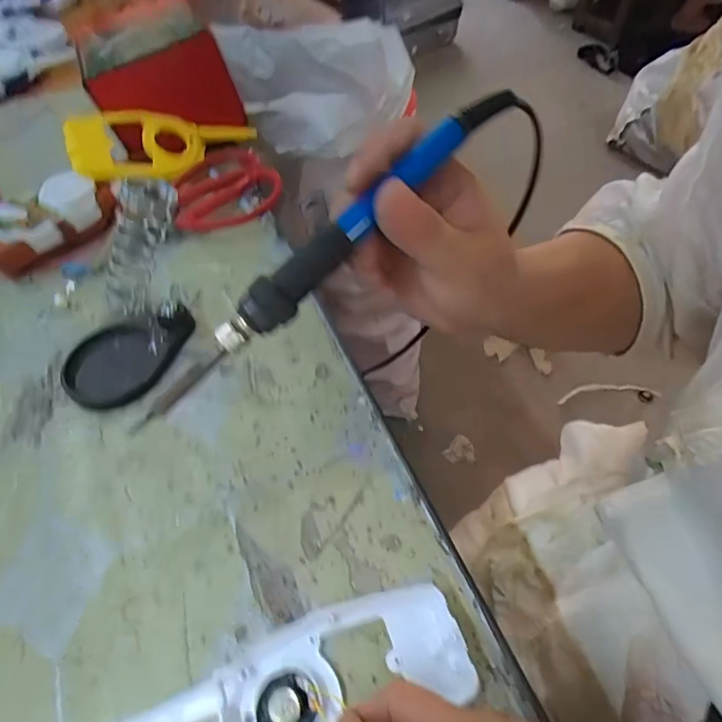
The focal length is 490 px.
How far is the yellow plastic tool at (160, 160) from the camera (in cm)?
45.4
